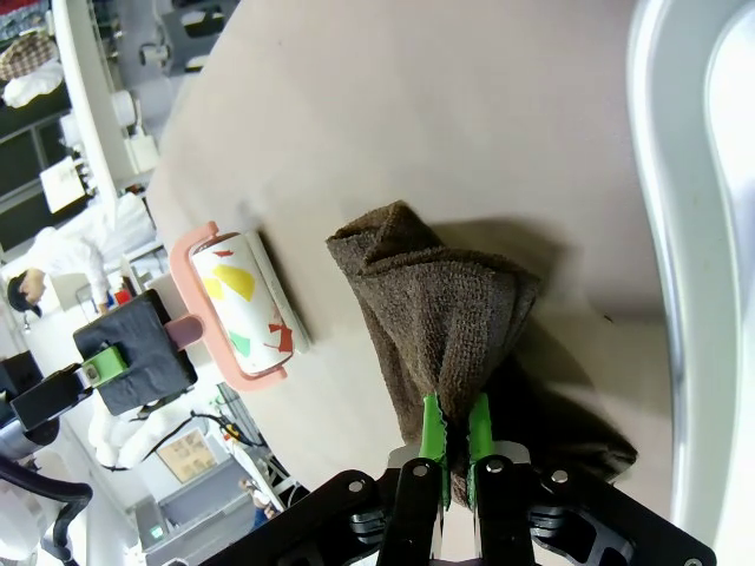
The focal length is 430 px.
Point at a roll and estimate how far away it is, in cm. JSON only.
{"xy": [257, 333], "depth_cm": 30.6}
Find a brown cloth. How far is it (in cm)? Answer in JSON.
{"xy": [444, 309], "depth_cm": 13.1}
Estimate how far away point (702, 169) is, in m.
0.080
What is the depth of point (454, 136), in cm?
14.9
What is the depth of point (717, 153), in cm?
8.0
